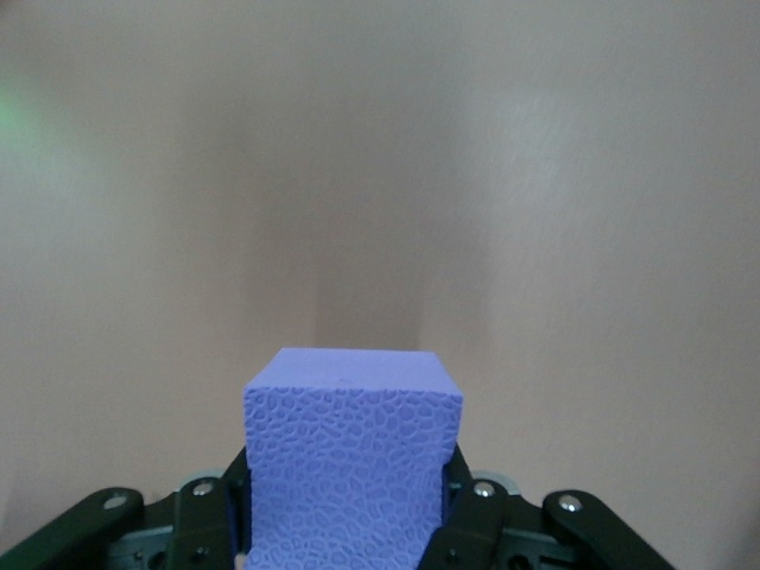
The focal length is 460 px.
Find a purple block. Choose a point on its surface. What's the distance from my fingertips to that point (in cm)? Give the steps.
Where the fingertips would meet: at (354, 464), depth ≈ 16.4 cm
Purple block: at (352, 430), depth ≈ 12.8 cm
Ahead = object depth − fingertip depth = 12.8 − 16.4 = -3.6 cm
Right of the fingertips ≈ 0.2 cm
Down from the fingertips ≈ -2.3 cm
Distance = √(ahead² + right² + down²) = √((-3.6)² + 0.2² + (-2.3)²) = 4.3 cm
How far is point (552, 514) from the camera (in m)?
0.10
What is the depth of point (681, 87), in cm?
28.3
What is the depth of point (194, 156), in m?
0.32
